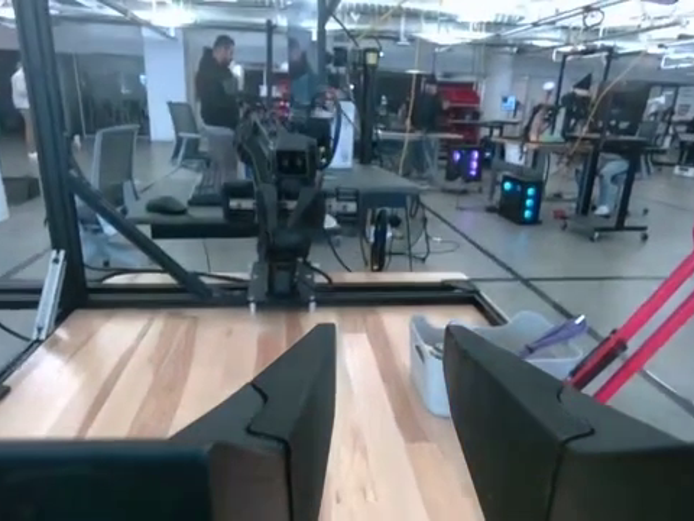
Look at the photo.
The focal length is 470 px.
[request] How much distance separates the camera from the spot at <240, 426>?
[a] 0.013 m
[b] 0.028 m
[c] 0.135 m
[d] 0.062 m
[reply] d
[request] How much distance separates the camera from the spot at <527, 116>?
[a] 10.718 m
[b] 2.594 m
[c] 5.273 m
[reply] c
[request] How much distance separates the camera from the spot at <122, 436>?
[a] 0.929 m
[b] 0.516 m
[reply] b
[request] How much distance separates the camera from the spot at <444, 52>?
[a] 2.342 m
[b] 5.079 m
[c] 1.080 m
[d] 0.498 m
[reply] b
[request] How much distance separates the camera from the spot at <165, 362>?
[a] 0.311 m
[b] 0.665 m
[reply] b
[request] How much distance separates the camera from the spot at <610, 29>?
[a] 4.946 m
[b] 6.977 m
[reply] a
